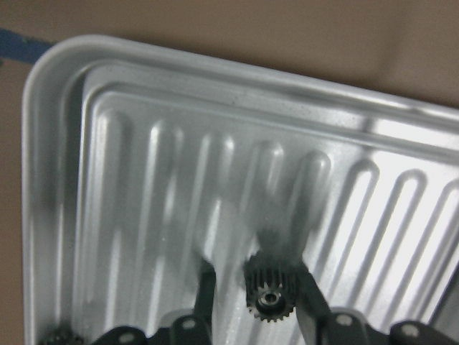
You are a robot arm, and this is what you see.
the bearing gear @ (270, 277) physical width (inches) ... 0.9
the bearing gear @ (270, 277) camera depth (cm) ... 14.5
